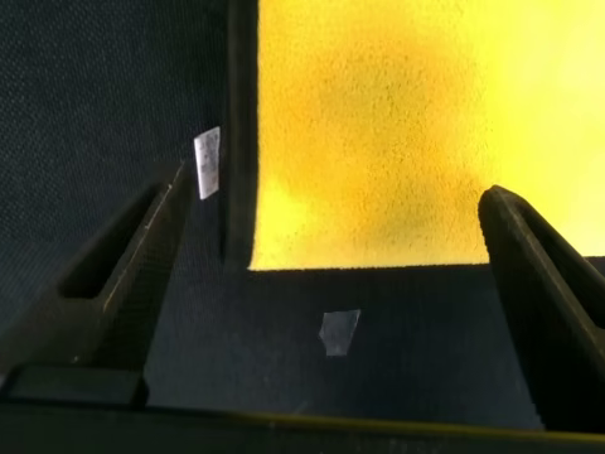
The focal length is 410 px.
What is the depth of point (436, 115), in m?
0.152
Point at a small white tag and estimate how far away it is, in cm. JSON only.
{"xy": [207, 140], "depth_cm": 16.8}
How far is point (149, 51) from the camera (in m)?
0.161
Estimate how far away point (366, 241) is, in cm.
16.0
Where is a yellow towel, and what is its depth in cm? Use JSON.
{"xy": [579, 128], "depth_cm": 15.5}
